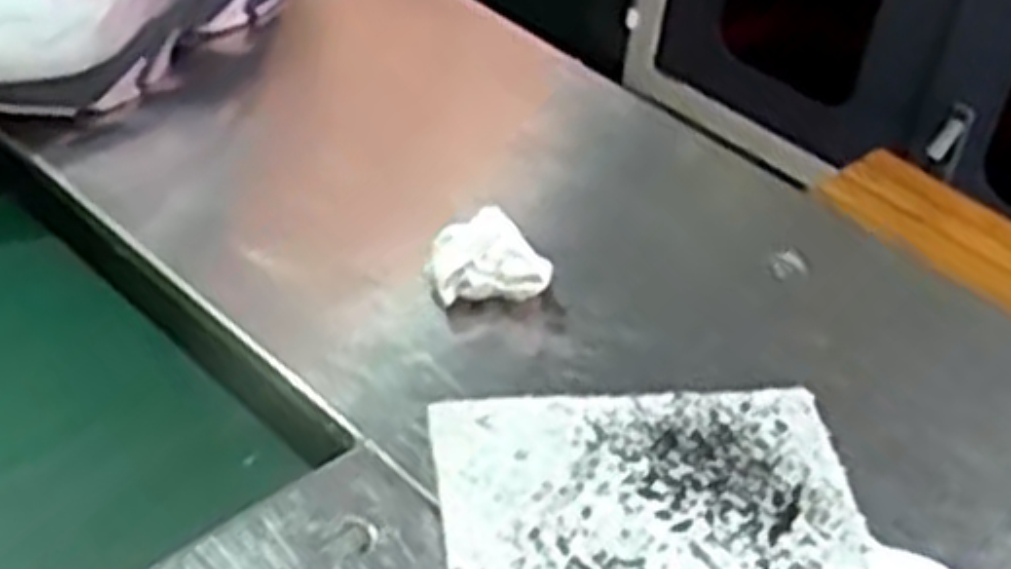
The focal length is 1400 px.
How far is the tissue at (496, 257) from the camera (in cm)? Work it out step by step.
Edges: (425, 267), (553, 267)
Physical size ≈ 5.8 cm
Size in pixels = 553 - 425 = 128 px
Depth = focal length * physical size / size in pixels = 1400 * 5.8 / 128 = 63.4 cm
